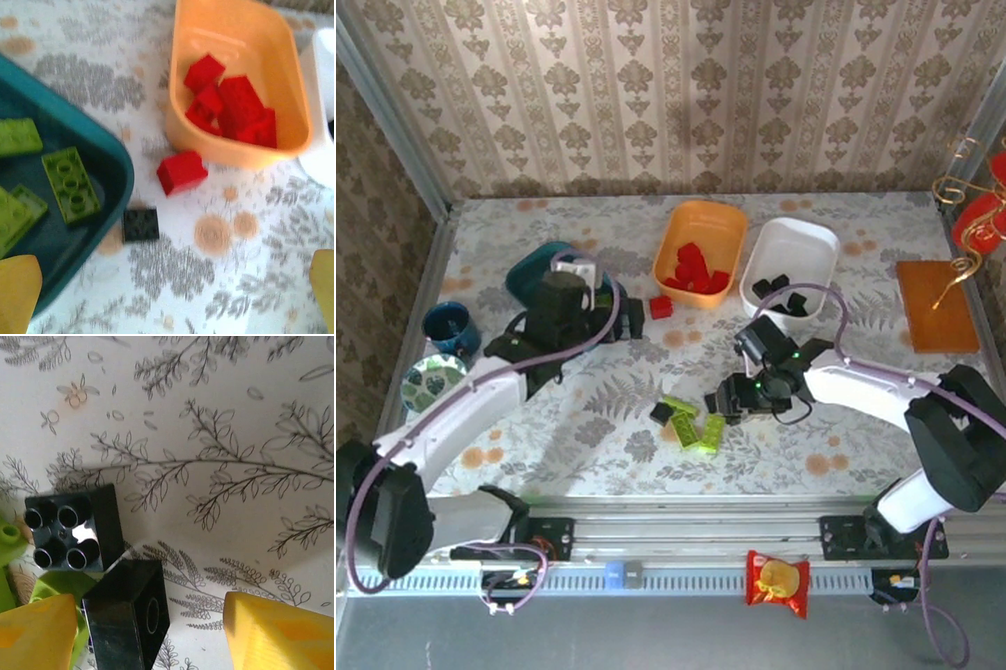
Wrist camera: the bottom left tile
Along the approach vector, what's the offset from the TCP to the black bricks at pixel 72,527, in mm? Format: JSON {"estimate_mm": 15}
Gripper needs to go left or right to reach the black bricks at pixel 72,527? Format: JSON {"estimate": "left"}
